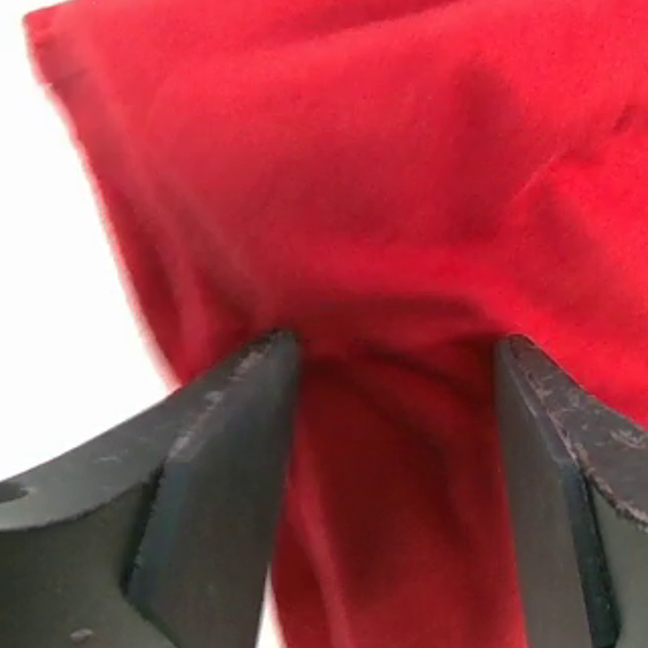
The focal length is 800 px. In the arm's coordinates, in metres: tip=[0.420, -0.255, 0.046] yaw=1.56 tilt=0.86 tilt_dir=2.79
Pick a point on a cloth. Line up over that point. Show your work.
Cloth: pixel (604, 92)
Where the gripper would land: (391, 342)
Error right in the image ~ 0.037 m
Error up in the image ~ 0.046 m
Image right, in the arm's axes = (cos(yaw), sin(yaw)) = (cos(1.56), sin(1.56)) = (0.011, 1.000)
Image up, in the arm's axes = (-sin(yaw), cos(yaw)) = (-1.000, 0.011)
Move = error right * image right + error up * image up = 0.037 * (0.011, 1.000) + 0.046 * (-1.000, 0.011) = (-0.046, 0.038) m
Target = tip + move = (0.420, -0.255) + (-0.046, 0.038) = (0.374, -0.217) m
Distance to move = sqrt((-0.046)**2 + 0.038**2) = 0.060 m
Already lined up (within 0.02 m)? 0.060 >= 0.02, so no
